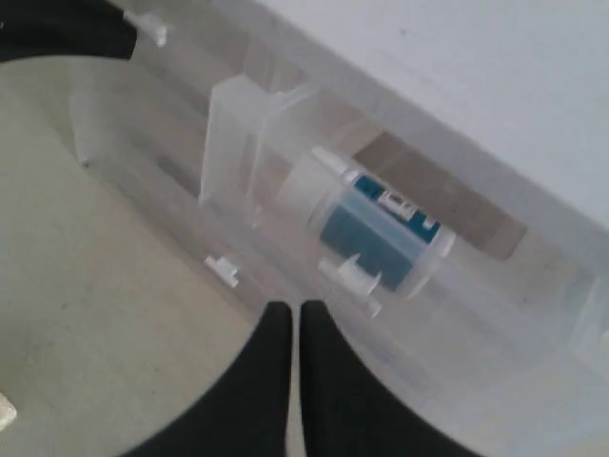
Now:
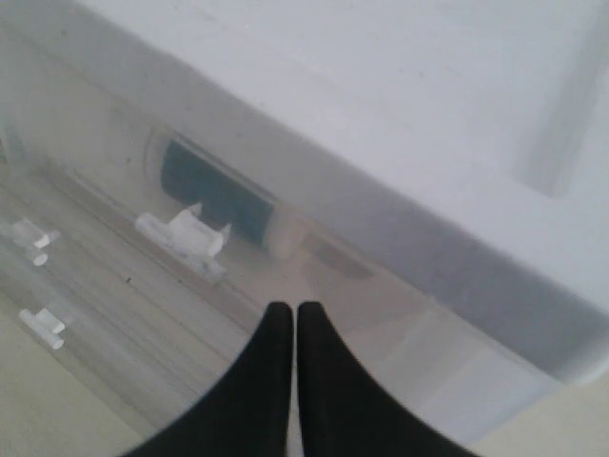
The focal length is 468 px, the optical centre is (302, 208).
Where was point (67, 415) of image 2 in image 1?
[216, 316]
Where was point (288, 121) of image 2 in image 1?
[473, 135]
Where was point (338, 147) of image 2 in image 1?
[500, 150]
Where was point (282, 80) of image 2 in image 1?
[465, 111]
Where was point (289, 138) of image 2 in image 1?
[473, 144]
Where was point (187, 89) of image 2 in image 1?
[413, 112]
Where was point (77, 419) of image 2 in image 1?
[223, 319]
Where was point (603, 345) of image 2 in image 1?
out of view
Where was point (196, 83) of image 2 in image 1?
[420, 110]
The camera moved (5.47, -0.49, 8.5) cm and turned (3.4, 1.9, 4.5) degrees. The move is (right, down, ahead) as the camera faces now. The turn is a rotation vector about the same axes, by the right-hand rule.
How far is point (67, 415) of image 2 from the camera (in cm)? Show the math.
In image 1: (216, 316)
Lens distortion: small
With the camera's turn undone = (216, 316) rotated by (-3.4, -1.9, -4.5) degrees = (208, 354)
Shift in x = 208 - 67 = 141 px
Pixels from centre = 208 - 302 = -94 px
Depth = (focal length × move right - pixels from centre × move ahead) / shift = (468 × 5.47 - (-94) × 8.5) / 141 = (2559.96 - (-799)) / 141 = 3358.96 / 141 = 23.8 cm
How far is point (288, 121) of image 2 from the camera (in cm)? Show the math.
In image 1: (473, 135)
Lens distortion: small
With the camera's turn undone = (473, 135) rotated by (-3.4, -1.9, -4.5) degrees = (449, 152)
Shift in x = 449 - 288 = 161 px
Pixels from centre = 449 - 302 = 147 px
Depth = (focal length × move right - pixels from centre × move ahead) / shift = (468 × 5.47 - 147 × 8.5) / 161 = (2559.96 - 1249.5) / 161 = 1310.46 / 161 = 8.1 cm
